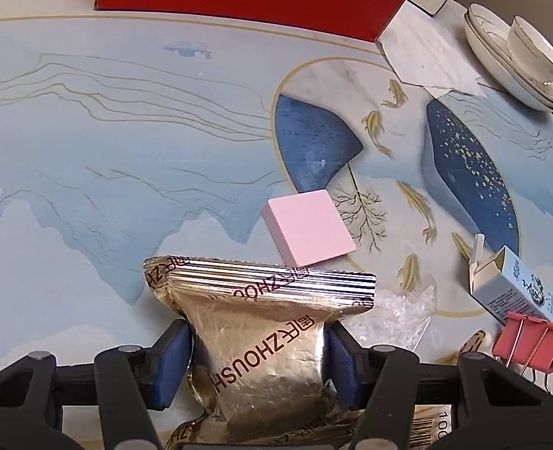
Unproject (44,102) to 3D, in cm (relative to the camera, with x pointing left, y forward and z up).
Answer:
(14.0, 21.4, 7.5)

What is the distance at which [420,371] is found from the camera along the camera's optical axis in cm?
9.8

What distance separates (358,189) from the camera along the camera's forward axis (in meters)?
0.27

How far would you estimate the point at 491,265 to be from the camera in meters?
0.26

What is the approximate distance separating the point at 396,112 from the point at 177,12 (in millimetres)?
207

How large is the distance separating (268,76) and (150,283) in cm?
20.3

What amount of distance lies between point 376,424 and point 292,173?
0.662ft

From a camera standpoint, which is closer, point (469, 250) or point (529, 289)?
point (529, 289)

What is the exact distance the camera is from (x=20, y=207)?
179mm

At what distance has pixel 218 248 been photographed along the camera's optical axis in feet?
0.69

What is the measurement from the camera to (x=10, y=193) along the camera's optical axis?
180 mm

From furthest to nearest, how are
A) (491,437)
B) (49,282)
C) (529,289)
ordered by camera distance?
(529,289) > (49,282) > (491,437)

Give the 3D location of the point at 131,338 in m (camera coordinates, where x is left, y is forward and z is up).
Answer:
(0.065, 0.171, -0.051)

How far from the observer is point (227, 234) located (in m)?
0.22

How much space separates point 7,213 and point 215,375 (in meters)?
0.13

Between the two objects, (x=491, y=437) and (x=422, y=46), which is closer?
(x=491, y=437)

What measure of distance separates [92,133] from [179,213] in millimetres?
73

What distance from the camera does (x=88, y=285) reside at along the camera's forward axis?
175 mm

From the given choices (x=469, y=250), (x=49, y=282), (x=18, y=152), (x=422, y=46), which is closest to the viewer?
(x=49, y=282)

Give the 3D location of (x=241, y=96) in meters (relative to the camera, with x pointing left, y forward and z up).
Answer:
(0.024, 0.277, 0.089)

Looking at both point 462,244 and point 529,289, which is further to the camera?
point 462,244

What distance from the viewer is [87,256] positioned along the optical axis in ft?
0.60

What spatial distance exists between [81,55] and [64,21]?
49 mm
